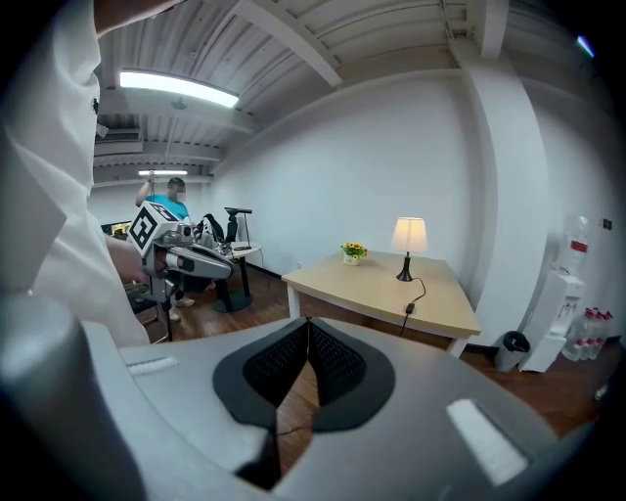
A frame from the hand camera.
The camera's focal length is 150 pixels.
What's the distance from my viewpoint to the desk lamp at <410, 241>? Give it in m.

0.656 m.

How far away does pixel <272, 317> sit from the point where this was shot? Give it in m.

1.438 m.

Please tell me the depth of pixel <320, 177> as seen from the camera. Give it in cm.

161.2 cm.

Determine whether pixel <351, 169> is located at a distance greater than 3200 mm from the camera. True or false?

False.

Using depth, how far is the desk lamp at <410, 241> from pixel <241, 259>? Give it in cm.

173.6 cm.

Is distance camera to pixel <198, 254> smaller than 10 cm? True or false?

False.

